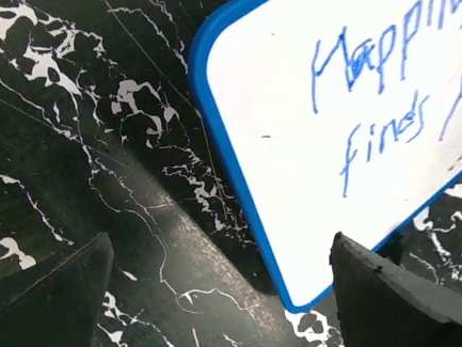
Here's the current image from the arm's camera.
The whiteboard located at (354, 80) within 0.04 m of the fingers' ends? True or false? false
